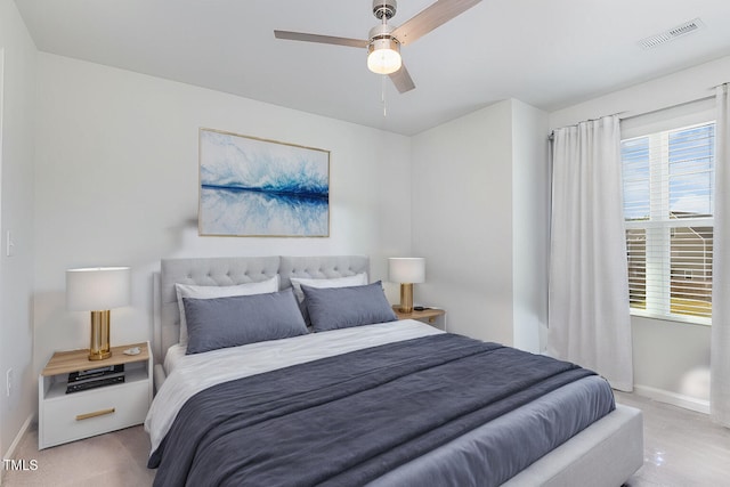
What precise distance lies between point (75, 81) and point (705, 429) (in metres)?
5.07

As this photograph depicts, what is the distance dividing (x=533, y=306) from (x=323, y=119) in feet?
9.37

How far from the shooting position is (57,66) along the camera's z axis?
8.36 feet

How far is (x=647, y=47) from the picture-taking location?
247 cm

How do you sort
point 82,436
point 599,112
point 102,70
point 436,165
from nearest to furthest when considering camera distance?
point 82,436, point 102,70, point 599,112, point 436,165

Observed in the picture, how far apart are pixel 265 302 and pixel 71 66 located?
86.4 inches

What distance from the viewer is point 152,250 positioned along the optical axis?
287 cm

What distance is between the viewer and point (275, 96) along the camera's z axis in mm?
3270

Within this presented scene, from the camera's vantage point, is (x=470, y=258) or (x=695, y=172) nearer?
(x=695, y=172)

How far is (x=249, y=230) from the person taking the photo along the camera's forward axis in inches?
130

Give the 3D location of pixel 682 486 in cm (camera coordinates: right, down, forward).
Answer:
(167, 127, 189)

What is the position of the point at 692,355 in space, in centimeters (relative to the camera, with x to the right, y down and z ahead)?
(255, 87, 280)

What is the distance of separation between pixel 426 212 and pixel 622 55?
7.36ft

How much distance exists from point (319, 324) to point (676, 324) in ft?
9.43

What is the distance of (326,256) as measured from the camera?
3.75 m

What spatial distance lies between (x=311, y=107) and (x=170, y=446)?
9.79ft

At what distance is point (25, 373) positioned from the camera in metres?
2.31

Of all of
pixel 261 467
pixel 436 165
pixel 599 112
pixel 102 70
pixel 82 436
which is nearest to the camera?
pixel 261 467

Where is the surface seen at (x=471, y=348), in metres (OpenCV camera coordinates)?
(0.69, 0.68, 2.34)

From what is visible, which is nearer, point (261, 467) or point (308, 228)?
point (261, 467)

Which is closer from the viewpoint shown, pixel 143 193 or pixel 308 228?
pixel 143 193

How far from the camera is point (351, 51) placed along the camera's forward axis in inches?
99.1

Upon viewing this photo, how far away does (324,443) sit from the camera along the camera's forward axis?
126cm
